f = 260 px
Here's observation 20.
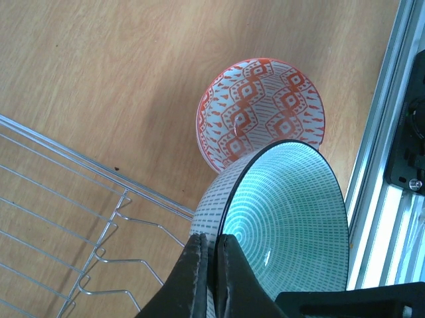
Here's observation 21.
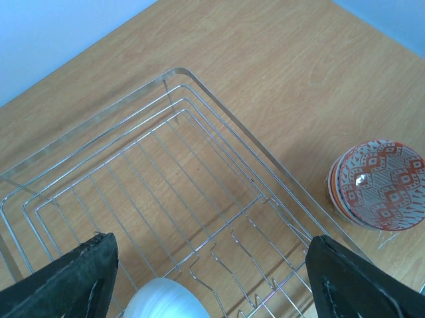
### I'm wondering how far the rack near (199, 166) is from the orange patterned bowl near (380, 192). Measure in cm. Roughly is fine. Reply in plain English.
Best guess: 27 cm.

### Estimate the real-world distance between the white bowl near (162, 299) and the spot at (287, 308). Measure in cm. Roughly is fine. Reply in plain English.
approx 20 cm

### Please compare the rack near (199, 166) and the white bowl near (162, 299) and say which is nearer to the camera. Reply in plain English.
The white bowl, I think.

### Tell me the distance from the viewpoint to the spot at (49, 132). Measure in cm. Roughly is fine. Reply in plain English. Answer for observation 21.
45 cm, roughly.

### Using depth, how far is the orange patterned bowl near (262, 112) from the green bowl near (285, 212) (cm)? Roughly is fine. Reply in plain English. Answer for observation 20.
Roughly 15 cm in a straight line.

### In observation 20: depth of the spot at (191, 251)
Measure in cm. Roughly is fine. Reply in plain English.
It's about 8 cm away.

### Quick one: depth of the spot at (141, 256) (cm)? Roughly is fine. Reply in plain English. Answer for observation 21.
38 cm.

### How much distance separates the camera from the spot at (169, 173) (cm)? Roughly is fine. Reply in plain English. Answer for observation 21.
Around 43 cm.

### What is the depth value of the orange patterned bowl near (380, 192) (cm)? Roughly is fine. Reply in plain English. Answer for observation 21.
The orange patterned bowl near (380, 192) sits about 37 cm away.

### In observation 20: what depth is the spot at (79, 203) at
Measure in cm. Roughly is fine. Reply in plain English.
Estimated at 31 cm.

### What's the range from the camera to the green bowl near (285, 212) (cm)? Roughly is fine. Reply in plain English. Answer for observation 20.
Approximately 15 cm.

